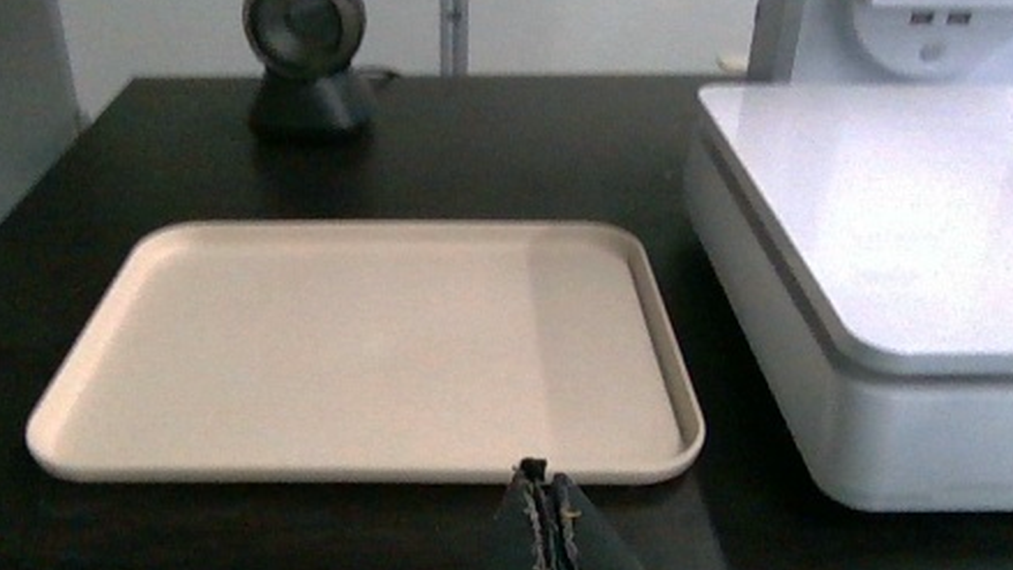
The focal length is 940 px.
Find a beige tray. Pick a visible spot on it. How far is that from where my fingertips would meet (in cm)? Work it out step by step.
Where the fingertips would meet: pixel (538, 495), depth ~ 10.0 cm
Beige tray: pixel (328, 349), depth ~ 48.7 cm
Ahead = object depth - fingertip depth = 48.7 - 10.0 = 38.7 cm
Right of the fingertips ~ -7.6 cm
Down from the fingertips ~ 1.1 cm
Straight-line distance = sqrt(ahead**2 + right**2 + down**2) = sqrt(38.7**2 + (-7.6)**2 + 1.1**2) = 39.5 cm
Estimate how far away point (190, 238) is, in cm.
57.8
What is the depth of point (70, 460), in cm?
41.5
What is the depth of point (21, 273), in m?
0.561
